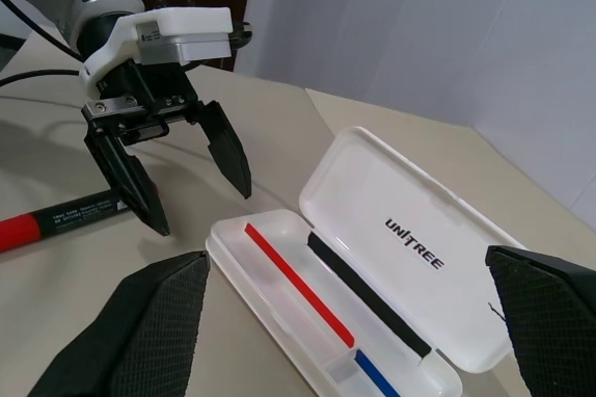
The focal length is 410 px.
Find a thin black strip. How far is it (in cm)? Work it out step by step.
Position in the image: (342, 268)
Endpoints: (308, 236), (427, 355)
Apparent size = sqrt((427 - 308)^2 + (355 - 236)^2) = 168 px
Physical size: about 13.2 cm
Depth = focal length * physical size / apparent size = 410 * 13.2 / 168 = 32.2 cm
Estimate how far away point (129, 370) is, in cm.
6.1
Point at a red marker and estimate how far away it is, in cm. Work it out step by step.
Position in the image: (48, 221)
Endpoints: (50, 207), (58, 233)
Apparent size = sqrt((58 - 50)^2 + (233 - 207)^2) = 27 px
Physical size: about 1.7 cm
Depth = focal length * physical size / apparent size = 410 * 1.7 / 27 = 25.8 cm
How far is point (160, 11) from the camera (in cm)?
19.2
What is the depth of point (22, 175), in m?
0.29
